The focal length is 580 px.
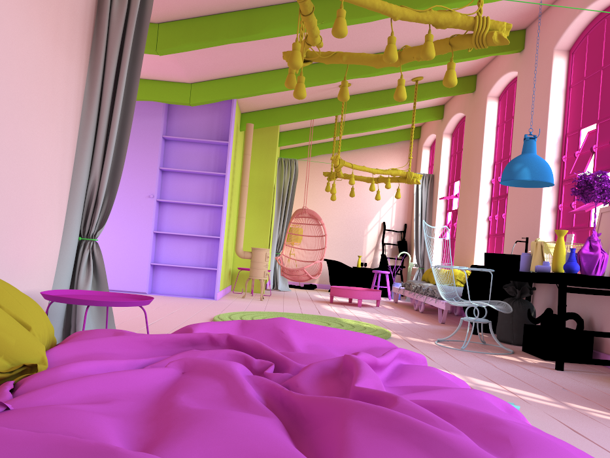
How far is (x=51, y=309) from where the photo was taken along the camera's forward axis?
3664 mm

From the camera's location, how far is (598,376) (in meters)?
4.68

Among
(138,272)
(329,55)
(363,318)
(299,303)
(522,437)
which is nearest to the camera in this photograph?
(522,437)

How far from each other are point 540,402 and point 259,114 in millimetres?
7355

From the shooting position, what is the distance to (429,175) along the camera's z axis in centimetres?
1239

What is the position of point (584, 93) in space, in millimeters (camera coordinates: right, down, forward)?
(3188, -1540, 6651)

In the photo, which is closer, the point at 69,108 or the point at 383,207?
the point at 69,108

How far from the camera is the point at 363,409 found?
1255mm

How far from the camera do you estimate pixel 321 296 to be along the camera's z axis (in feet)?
36.9

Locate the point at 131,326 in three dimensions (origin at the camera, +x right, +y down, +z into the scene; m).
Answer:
(-1.57, 0.88, 5.22)

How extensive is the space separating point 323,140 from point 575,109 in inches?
295

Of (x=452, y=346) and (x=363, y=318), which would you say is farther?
(x=363, y=318)

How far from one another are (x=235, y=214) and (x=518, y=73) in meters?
5.14

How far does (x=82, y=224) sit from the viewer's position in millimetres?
3975

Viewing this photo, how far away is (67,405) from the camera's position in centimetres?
129

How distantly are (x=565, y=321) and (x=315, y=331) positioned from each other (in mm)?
3238

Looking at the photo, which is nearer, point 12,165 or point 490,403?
point 490,403

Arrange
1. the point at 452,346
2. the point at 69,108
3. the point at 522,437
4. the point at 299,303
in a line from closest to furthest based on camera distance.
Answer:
the point at 522,437
the point at 69,108
the point at 452,346
the point at 299,303

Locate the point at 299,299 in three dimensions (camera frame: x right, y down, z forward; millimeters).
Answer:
(-91, 1227, 10089)

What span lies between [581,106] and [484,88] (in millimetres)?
3013

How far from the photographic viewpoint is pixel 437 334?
6.62 metres

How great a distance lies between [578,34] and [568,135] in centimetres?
118

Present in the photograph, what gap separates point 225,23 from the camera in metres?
5.82
